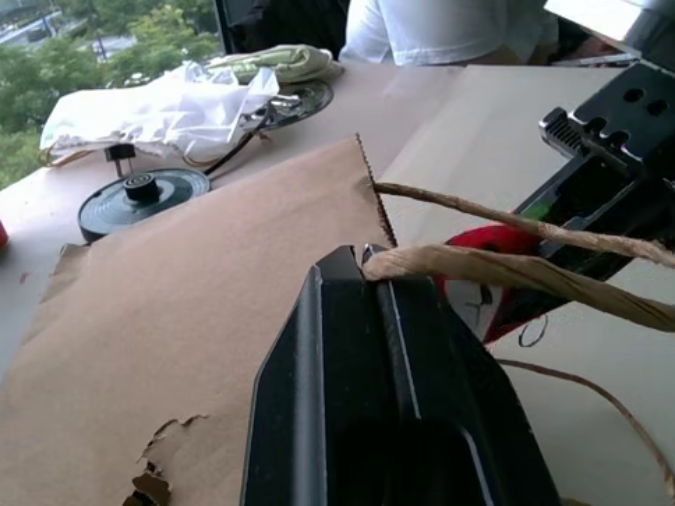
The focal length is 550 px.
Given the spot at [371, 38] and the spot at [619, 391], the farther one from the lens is the spot at [371, 38].
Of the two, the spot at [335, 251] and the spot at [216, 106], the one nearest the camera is the spot at [335, 251].
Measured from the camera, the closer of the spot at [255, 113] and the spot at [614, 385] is the spot at [614, 385].
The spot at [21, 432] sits 0.156 m from the camera.
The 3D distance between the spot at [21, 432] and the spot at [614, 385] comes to 0.252 m.
